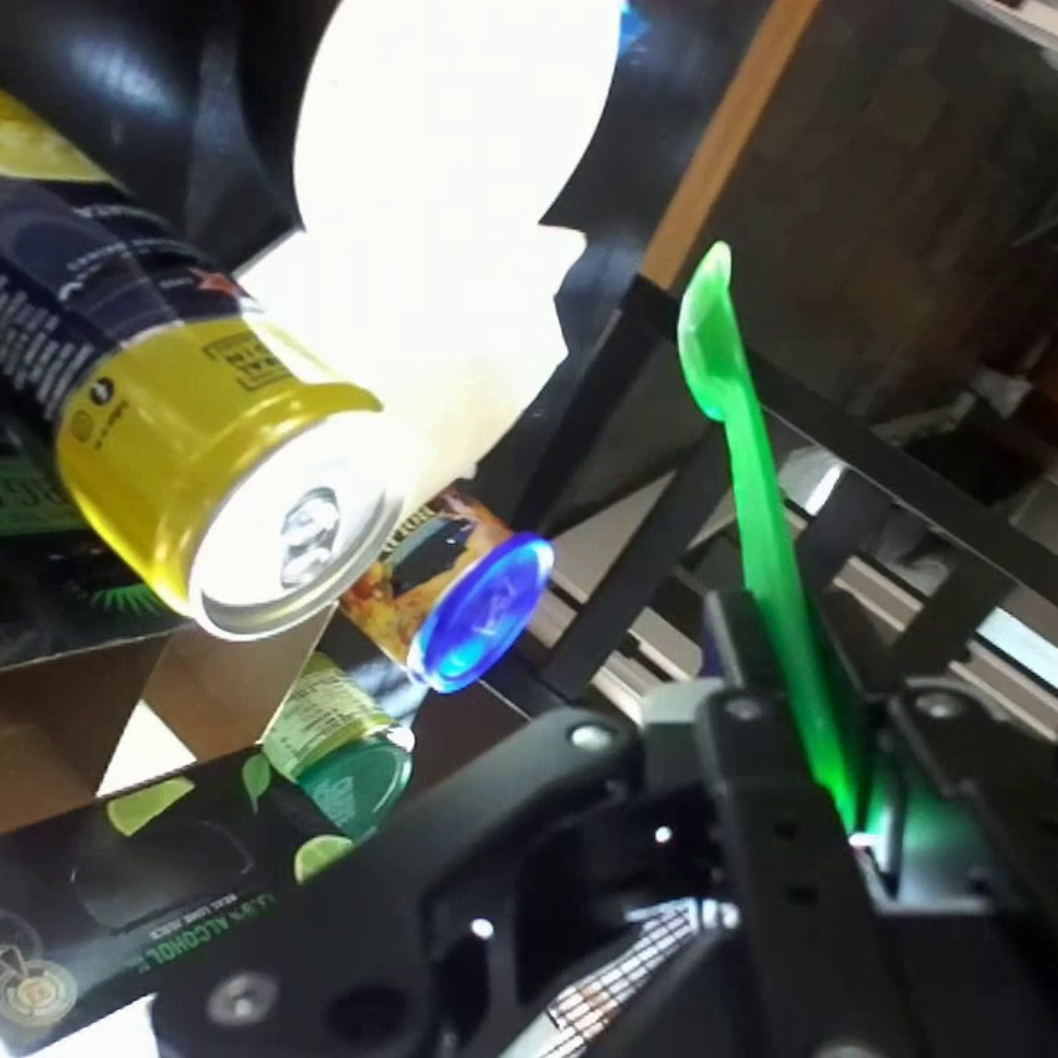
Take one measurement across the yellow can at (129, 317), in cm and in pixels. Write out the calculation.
Physical size ~ 4.6 cm
Endpoints: (27, 420), (196, 251)
Apparent size = sqrt((196 - 27)**2 + (420 - 251)**2) = 239 px
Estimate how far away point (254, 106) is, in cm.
27.0
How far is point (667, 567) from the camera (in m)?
1.011
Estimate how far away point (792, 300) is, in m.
2.988
